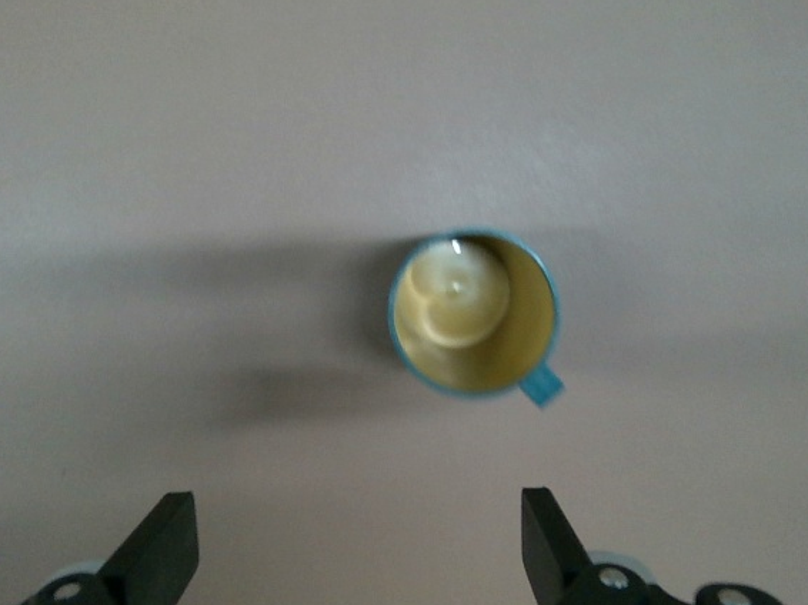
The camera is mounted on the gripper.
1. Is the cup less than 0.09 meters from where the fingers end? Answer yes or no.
no
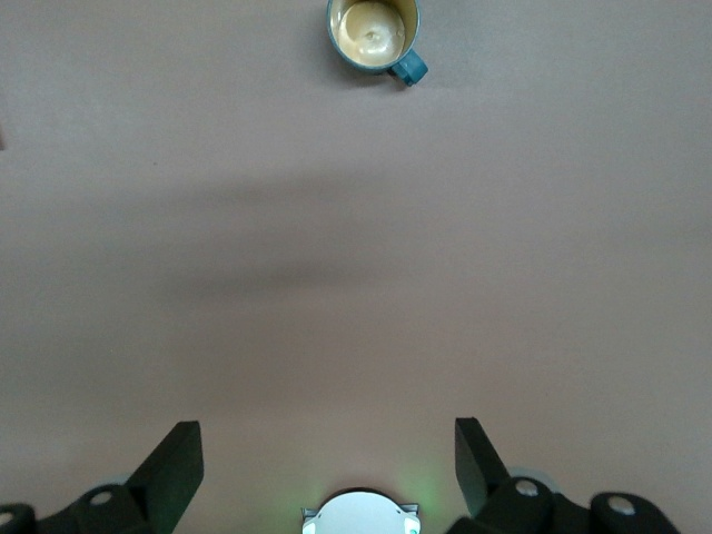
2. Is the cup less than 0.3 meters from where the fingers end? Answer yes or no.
no
